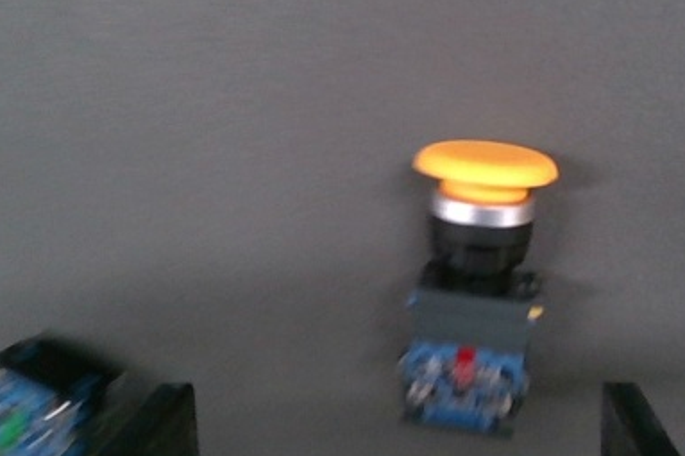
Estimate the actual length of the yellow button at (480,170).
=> 3.8 centimetres
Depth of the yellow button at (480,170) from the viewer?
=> 19.0 centimetres
